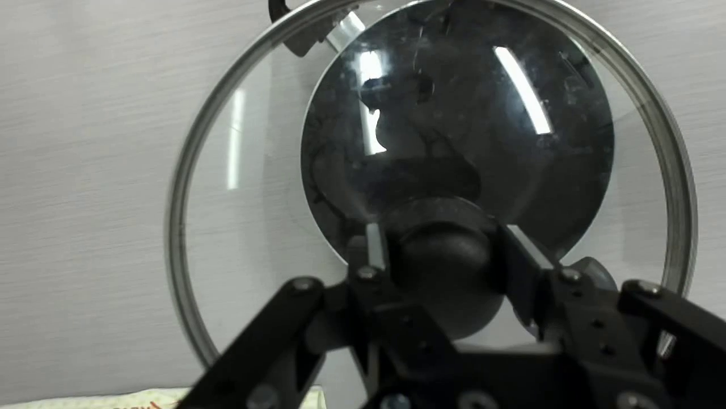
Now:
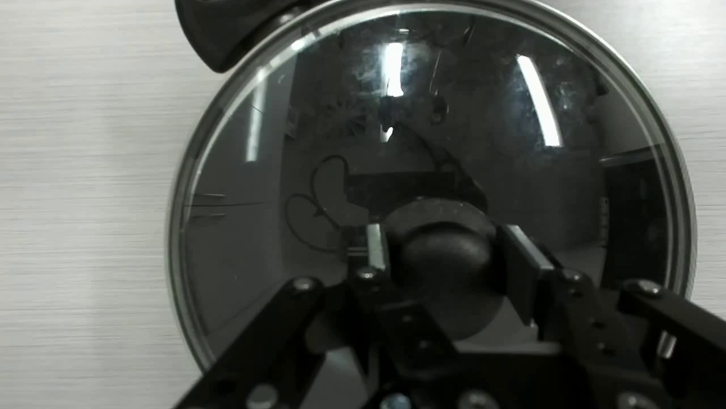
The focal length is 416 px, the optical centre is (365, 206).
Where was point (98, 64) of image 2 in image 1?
[195, 54]
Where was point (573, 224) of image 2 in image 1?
moved
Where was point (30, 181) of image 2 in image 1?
[165, 146]
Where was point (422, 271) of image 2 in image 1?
moved
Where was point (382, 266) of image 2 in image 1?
on the gripper
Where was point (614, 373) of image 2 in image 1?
on the gripper
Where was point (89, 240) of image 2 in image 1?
[213, 182]
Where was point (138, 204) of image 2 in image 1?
[242, 152]
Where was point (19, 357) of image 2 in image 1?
hidden
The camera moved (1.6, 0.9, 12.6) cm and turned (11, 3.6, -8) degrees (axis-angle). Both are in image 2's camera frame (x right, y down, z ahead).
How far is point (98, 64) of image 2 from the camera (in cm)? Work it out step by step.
Same point in image 1: (195, 54)
Lens distortion: small
Corrected for the turn = (195, 54) rotated by (-11, -3.6, 8) degrees = (191, 114)
Disparity in x = 191 - 98 = 93 px
Pixels from centre = 191 - 365 = -174 px
Depth = (focal length · move right - pixels from centre · move ahead) / disparity = (416 · 1.6 - (-174) · 12.6) / 93 = (665.6 - (-2192.4)) / 93 = 2858 / 93 = 30.7 cm
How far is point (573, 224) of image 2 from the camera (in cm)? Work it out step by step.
Same point in image 1: it moved, so can't triangulate
Estimated depth ≈ 19.5 cm
